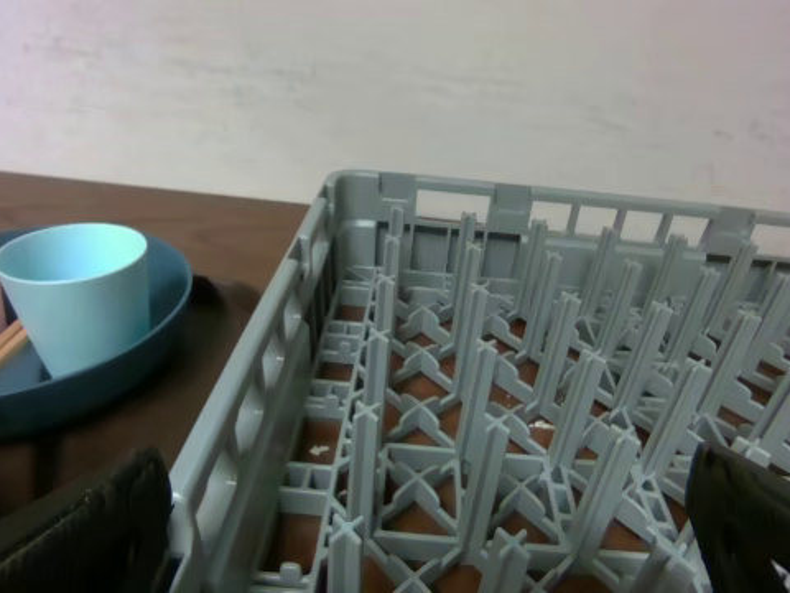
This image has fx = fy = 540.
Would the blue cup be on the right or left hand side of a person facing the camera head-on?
right
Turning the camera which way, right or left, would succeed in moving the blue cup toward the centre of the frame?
left
